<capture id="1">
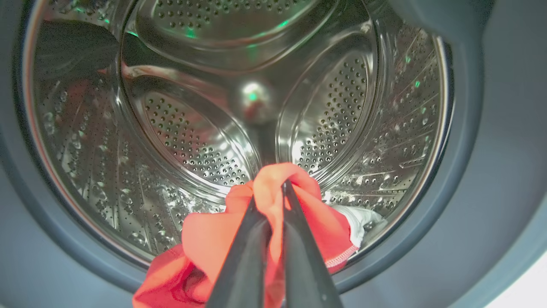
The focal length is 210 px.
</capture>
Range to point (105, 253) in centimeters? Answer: 19.1
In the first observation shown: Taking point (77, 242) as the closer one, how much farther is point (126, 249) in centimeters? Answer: 3.8
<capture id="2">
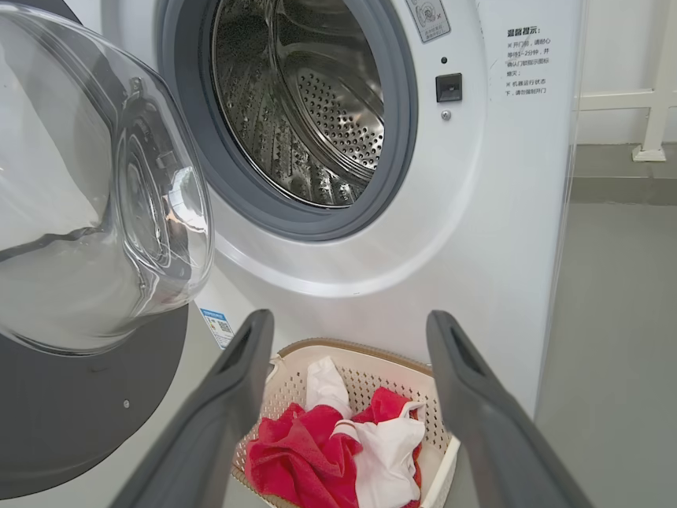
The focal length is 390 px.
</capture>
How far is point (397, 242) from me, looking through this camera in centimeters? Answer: 44.4
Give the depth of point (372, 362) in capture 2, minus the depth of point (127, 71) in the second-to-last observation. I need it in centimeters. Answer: 23.9
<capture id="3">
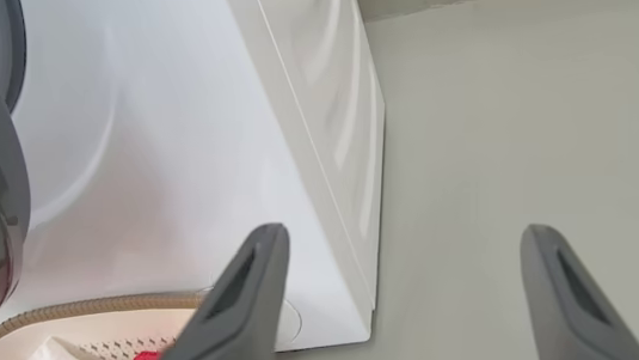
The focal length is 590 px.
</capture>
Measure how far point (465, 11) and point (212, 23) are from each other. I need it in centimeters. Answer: 75.9
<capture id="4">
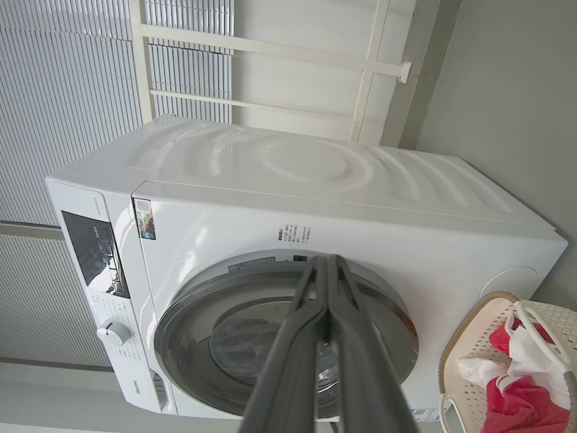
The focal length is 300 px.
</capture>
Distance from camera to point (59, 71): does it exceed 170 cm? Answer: no
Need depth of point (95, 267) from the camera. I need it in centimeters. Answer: 48.4
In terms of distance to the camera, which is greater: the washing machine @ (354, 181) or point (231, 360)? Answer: point (231, 360)
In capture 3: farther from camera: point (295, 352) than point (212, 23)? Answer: yes
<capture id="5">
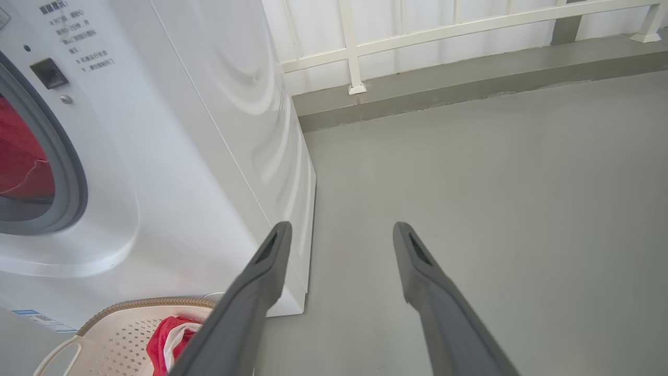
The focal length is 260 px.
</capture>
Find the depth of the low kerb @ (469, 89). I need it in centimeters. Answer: 89.3
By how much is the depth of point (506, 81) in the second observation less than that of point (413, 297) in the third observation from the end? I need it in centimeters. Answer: 30.8
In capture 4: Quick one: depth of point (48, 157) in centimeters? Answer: 129.9
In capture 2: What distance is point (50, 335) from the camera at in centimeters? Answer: 26.7
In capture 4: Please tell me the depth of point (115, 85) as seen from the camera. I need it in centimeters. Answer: 114.8
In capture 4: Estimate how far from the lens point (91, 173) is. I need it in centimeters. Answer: 44.5
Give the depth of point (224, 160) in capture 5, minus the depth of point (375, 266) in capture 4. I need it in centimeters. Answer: -18.0
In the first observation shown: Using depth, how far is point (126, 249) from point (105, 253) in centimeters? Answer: 2.3
